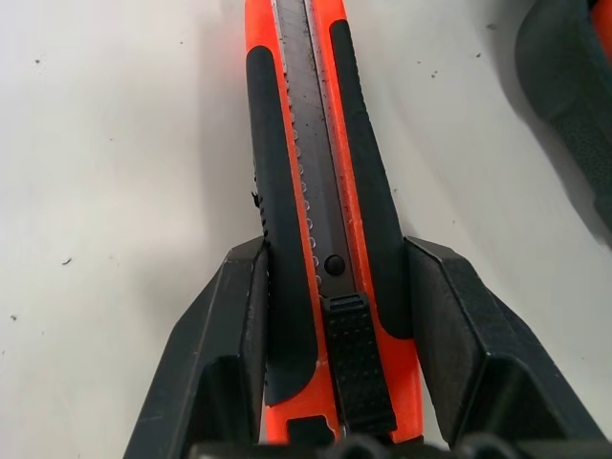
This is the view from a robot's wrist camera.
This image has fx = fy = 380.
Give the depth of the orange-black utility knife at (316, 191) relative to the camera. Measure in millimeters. approx. 92 mm
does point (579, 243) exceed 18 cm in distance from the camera no
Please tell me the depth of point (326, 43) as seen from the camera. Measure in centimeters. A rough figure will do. approx. 10 cm
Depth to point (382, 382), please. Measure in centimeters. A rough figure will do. approx. 8 cm
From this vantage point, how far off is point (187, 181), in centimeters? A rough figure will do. approx. 10 cm
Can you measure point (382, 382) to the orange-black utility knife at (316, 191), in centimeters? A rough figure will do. approx. 5 cm
